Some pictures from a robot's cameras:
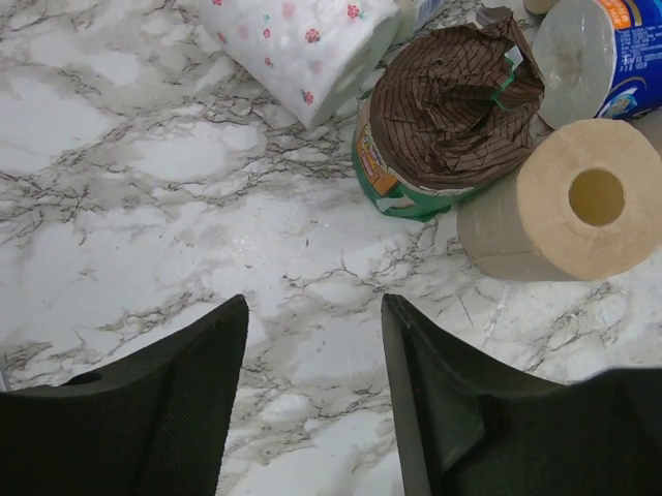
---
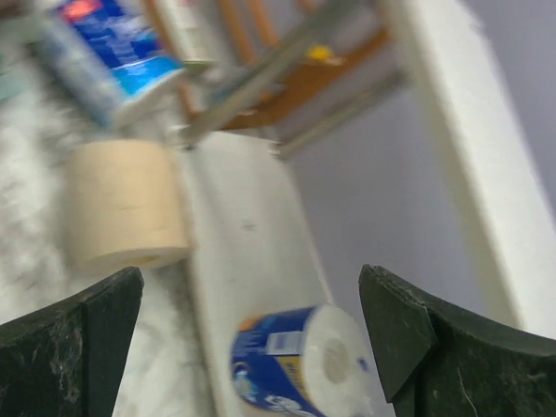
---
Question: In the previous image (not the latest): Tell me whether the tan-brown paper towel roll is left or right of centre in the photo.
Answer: right

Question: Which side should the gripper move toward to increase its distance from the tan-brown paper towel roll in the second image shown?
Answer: right

